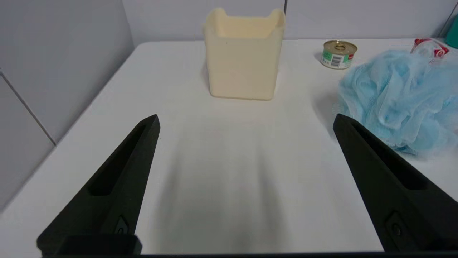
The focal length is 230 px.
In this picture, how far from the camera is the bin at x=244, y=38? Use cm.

~31.6 centimeters.

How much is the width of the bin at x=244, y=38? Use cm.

~10.6 centimeters.

